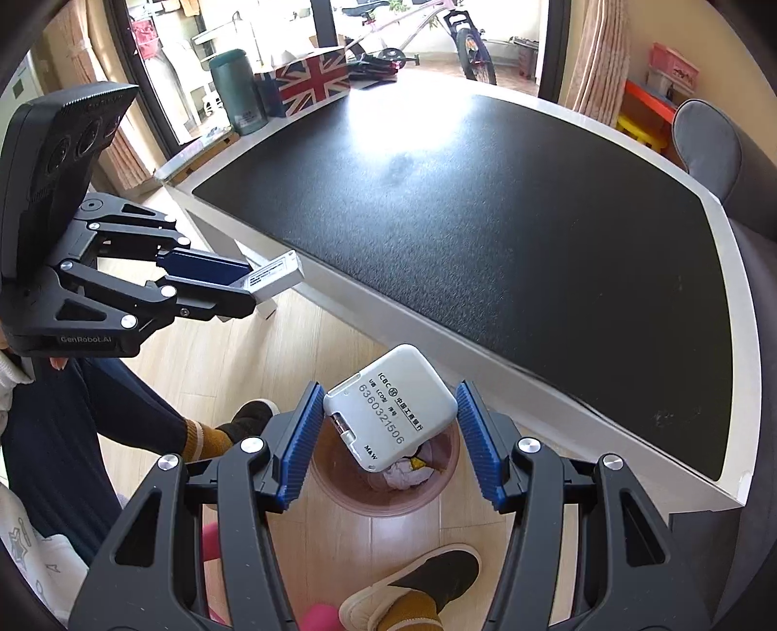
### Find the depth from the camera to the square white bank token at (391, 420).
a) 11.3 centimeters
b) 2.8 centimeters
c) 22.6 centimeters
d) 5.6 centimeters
a)

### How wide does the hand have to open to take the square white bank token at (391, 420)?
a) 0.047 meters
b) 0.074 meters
a)

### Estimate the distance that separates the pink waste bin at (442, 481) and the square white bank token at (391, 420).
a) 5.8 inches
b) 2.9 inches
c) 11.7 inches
c)

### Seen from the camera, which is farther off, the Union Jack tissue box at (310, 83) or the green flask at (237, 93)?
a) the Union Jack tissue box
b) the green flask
a)

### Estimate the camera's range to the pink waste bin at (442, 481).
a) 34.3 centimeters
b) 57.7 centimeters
a)

